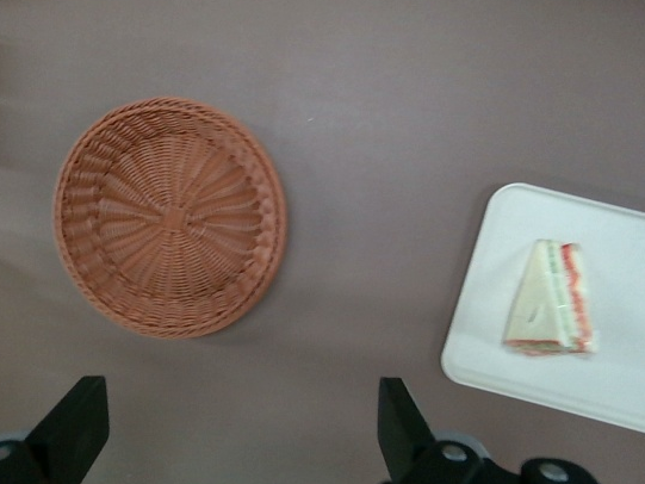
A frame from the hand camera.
Prompt: If you resized a life-size image of the basket located at x=172, y=216 to match the actual dimensions of the sandwich, would you be shrinking it?
Response: yes

Prompt: Suppose the right arm holds the basket located at x=172, y=216 and the left arm holds the sandwich, each across its width. Which arm has its fingers farther apart, left arm or right arm?
Response: right arm

Prompt: Going by the picture, should the basket located at x=172, y=216 be shifted left or right to make it more off-centre?
Response: left

